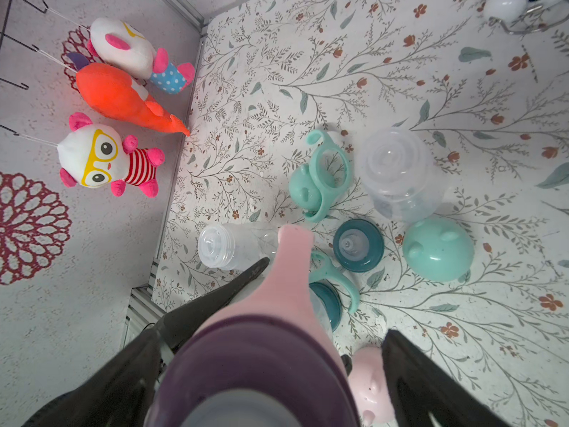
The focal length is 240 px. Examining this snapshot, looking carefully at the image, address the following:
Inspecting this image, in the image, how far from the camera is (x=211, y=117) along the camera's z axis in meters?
0.560

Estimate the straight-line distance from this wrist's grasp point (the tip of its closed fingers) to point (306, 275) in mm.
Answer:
36

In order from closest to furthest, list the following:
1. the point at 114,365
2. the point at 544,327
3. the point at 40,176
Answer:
1. the point at 114,365
2. the point at 544,327
3. the point at 40,176

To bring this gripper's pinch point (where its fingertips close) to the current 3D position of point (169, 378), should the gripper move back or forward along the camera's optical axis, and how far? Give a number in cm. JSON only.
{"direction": "back", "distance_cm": 2.7}

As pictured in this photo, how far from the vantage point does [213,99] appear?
0.565 m

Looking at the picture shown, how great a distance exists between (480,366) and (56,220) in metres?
0.750

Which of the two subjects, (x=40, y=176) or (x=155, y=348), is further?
(x=40, y=176)

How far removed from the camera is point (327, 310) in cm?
33.4

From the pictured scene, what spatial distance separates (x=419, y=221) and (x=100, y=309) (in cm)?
73.9

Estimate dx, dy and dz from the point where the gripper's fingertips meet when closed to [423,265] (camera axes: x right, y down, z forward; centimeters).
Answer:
(15.1, 0.3, 16.6)

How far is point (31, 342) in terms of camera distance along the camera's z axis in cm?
49.0

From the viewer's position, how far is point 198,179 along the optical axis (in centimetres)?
55.5

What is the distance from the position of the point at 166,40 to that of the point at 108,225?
1.571 feet

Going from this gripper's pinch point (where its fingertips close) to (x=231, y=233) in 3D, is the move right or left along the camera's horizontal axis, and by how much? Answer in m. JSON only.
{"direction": "left", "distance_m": 0.064}

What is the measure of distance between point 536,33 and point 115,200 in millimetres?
783

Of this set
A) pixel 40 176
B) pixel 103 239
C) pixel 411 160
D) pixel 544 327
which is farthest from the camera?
pixel 103 239

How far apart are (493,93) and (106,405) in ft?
1.332

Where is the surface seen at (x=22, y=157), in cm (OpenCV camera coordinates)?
(-50.9, -10.0, 43.1)

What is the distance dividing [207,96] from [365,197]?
0.456 metres

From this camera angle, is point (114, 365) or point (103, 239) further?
point (103, 239)

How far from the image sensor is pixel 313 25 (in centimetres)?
43.6

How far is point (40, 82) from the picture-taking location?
0.433m

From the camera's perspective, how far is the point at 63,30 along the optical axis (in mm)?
446

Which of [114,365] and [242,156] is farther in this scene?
[242,156]

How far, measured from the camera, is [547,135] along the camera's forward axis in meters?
0.259

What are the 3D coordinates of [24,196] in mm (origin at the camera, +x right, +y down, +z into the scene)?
(-517, -31, 443)

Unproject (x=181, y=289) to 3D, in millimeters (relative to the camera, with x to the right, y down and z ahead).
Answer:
(-236, 161, 538)
